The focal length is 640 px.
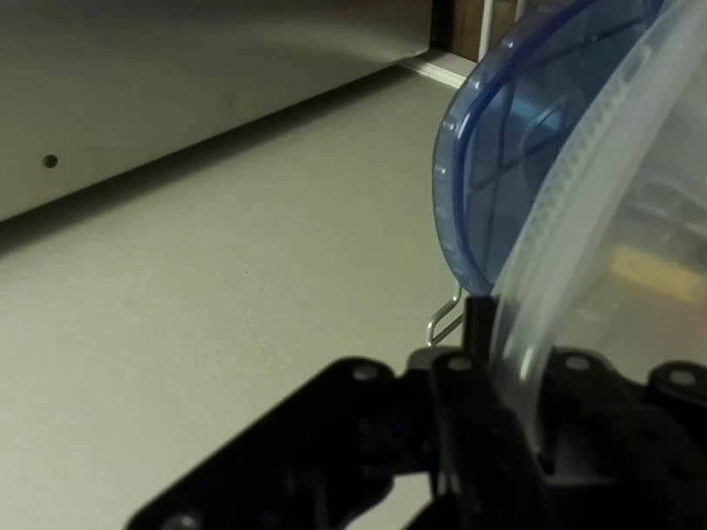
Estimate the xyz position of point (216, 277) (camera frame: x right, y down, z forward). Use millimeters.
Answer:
(-147, 14, 691)

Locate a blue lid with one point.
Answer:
(505, 152)

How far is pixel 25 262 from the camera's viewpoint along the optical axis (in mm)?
703

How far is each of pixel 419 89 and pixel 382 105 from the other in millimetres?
86

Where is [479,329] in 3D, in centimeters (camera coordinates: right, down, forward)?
(2.9, 1.5, 14.3)

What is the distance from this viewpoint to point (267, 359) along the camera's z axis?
60.5 centimetres

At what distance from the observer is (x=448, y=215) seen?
324 mm

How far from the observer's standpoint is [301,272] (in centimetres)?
70.2

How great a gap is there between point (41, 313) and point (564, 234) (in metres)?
0.625

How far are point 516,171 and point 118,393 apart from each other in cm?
40.6

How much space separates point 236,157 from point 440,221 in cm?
60.0

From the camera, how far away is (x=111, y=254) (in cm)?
71.7

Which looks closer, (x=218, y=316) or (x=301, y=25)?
(x=218, y=316)

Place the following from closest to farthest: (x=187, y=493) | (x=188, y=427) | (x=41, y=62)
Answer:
(x=187, y=493) < (x=188, y=427) < (x=41, y=62)

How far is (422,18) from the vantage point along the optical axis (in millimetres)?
1066

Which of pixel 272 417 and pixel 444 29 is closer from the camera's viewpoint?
pixel 272 417

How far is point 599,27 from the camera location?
317 millimetres

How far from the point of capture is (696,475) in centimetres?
8.5
